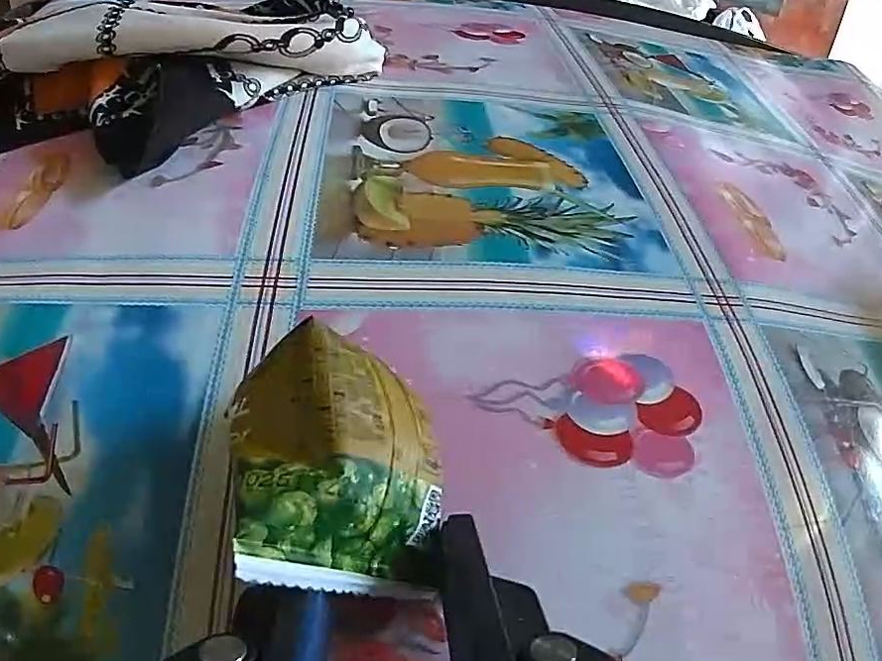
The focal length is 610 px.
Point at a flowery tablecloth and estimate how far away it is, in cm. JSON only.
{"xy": [590, 262], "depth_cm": 19.6}
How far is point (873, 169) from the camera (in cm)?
29.3
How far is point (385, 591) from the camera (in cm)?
10.4
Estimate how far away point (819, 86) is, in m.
0.364
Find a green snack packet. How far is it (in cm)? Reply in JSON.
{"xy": [337, 460], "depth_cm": 9.8}
